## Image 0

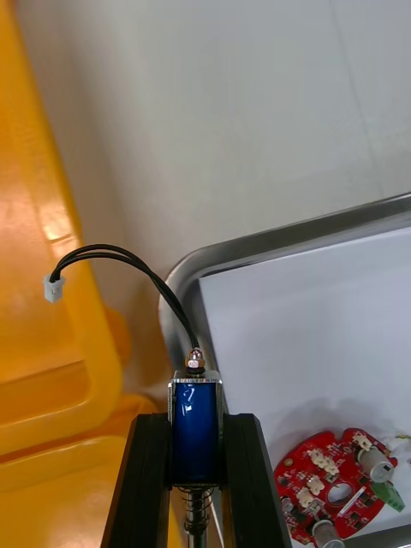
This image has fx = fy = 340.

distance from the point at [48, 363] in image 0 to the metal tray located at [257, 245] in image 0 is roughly 16.1 centimetres
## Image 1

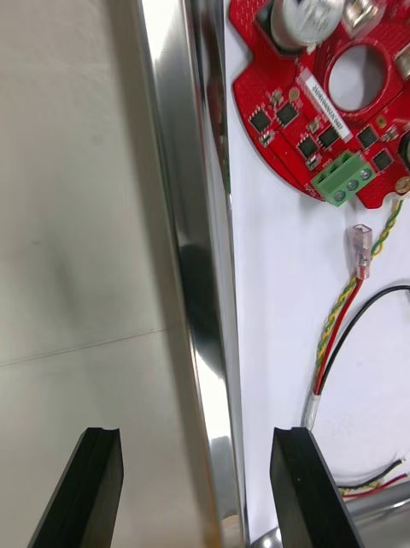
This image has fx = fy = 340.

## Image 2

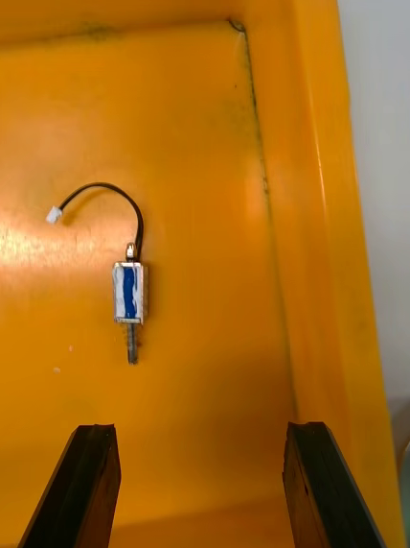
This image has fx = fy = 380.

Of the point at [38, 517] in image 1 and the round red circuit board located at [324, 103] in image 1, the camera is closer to the round red circuit board located at [324, 103] in image 1.
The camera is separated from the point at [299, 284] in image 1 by 14.3 centimetres.
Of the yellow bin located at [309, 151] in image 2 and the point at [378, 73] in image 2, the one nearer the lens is the yellow bin located at [309, 151] in image 2.
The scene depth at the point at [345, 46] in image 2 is 20.6 centimetres.
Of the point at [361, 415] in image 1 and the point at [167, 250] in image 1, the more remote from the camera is the point at [361, 415] in image 1.
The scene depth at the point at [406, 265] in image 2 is 21.5 centimetres.
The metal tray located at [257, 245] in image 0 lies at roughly 20.0 centimetres from the camera.
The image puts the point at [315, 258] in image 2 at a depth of 15.5 centimetres.
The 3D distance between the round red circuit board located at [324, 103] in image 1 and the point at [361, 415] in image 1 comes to 16.4 centimetres.
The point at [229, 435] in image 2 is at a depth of 21.5 centimetres.
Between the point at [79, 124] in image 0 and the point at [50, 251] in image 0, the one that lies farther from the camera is the point at [79, 124] in image 0.
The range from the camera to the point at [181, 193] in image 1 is 11.0 centimetres.
